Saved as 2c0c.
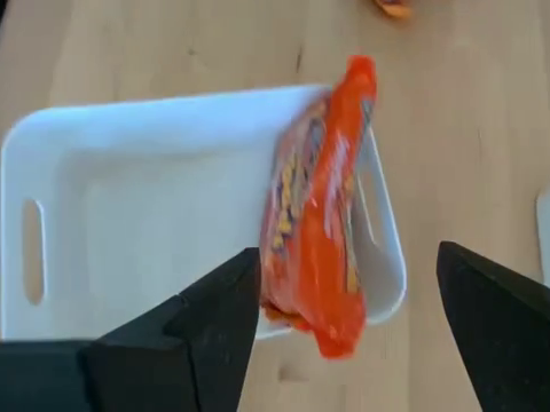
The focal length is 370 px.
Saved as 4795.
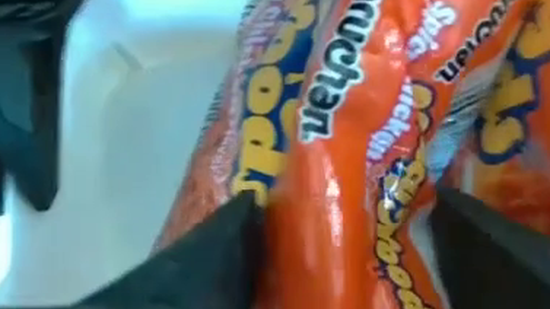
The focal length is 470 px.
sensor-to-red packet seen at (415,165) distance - 88 mm
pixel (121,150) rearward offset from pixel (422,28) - 104 mm
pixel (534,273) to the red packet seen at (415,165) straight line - 29 mm
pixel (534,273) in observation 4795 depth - 65 mm
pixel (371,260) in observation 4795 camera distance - 82 mm
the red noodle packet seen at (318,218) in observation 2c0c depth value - 167 mm
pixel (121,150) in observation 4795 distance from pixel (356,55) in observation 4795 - 131 mm
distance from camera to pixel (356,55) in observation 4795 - 83 mm
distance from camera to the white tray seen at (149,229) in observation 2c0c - 264 mm
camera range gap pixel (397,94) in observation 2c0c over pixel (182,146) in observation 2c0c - 40 mm
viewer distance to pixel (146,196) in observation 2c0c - 270 mm
